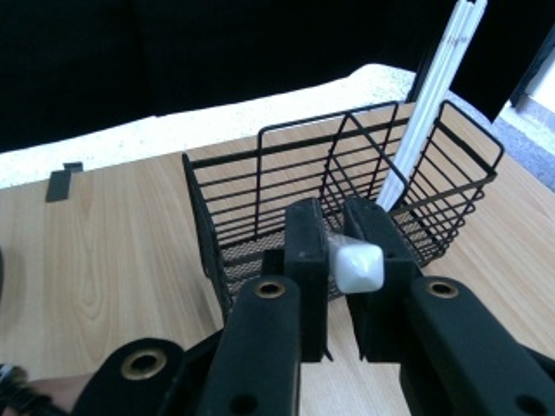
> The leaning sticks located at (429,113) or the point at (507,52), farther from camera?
The point at (507,52)
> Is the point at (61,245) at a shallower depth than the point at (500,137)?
Yes
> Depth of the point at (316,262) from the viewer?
7.8 cm
